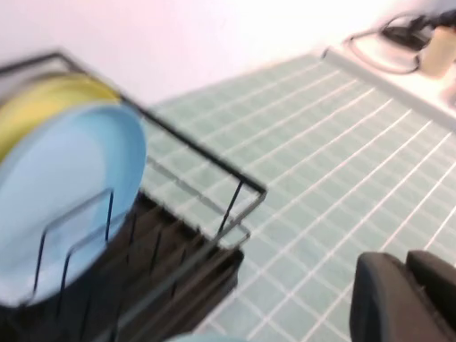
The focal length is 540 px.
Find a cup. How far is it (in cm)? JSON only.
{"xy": [442, 50], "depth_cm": 128.0}
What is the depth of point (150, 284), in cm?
54.6
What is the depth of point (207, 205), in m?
0.688
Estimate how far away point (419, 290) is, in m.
0.094
